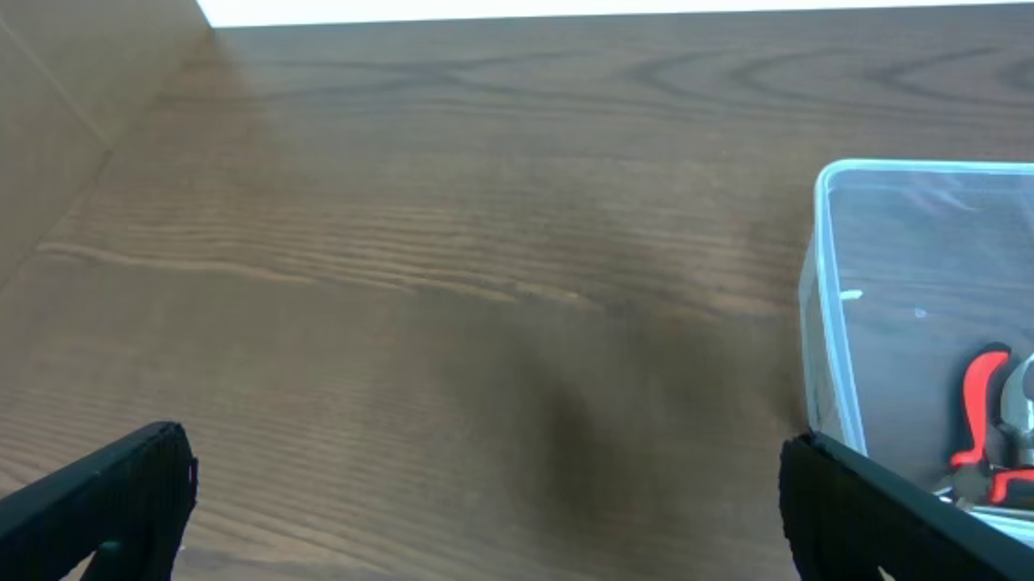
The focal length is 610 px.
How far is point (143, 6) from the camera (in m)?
0.64
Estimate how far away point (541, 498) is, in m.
0.34
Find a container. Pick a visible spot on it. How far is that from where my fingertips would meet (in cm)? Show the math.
Where the fingertips would meet: at (483, 461), depth ≈ 9.5 cm
Container: at (940, 271), depth ≈ 38.0 cm
Ahead = object depth − fingertip depth = 38.0 − 9.5 = 28.5 cm
Right of the fingertips ≈ 28.8 cm
Down from the fingertips ≈ -1.8 cm
Straight-line distance = √(ahead² + right² + down²) = √(28.5² + 28.8² + (-1.8)²) = 40.6 cm
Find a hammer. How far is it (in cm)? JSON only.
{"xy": [1031, 416], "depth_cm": 30.6}
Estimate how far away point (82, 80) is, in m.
0.57
